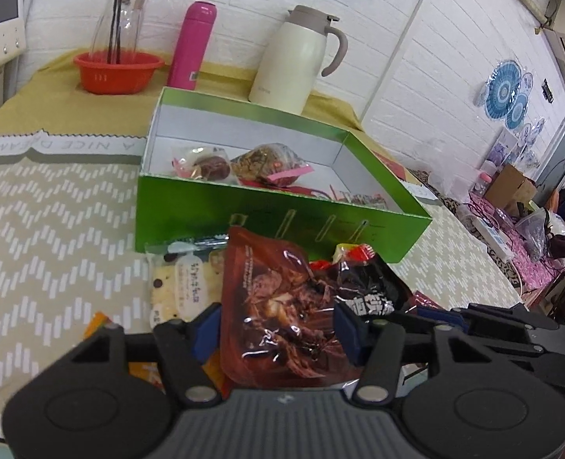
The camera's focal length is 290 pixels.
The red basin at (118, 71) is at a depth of 37.7 centimetres.
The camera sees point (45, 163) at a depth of 22.7 centimetres.
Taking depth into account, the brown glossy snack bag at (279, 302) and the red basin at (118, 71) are 46.2 centimetres apart.
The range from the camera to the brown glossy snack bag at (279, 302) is 16.1 centimetres.
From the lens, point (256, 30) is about 56.2 centimetres away.
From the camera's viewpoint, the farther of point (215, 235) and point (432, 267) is point (432, 267).
